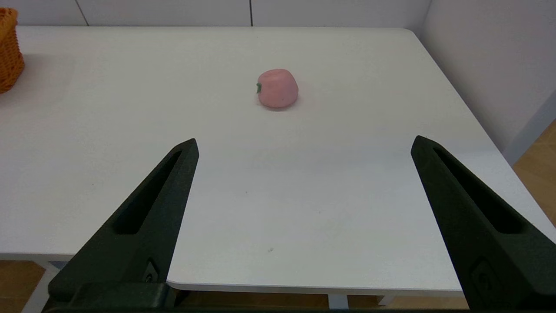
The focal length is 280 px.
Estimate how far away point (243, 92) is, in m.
0.453
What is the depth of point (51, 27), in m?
0.658
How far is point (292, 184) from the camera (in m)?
0.317
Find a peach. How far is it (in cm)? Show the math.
Position in the image: (278, 88)
Endpoints: (274, 69), (280, 109)
Size in pixels = √((280 − 274)² + (109 − 69)²) = 40 px
Physical size ≈ 5.9 cm
Distance = focal length × physical size / size in pixels = 280 × 5.9 / 40 = 41.3 cm
